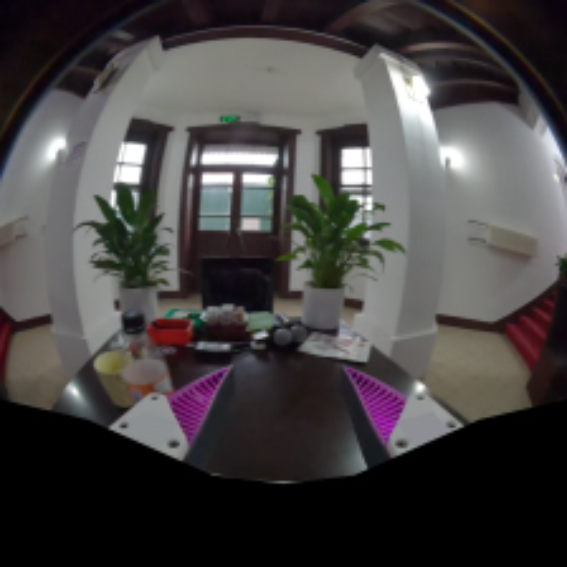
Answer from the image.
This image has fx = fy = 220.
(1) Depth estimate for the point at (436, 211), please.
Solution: 3.8 feet
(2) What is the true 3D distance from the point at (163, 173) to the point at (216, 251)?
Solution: 5.5 feet
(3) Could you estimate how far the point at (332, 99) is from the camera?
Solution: 7.6 feet
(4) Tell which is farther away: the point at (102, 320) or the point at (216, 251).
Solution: the point at (216, 251)
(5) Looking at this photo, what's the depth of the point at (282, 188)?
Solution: 11.3 feet
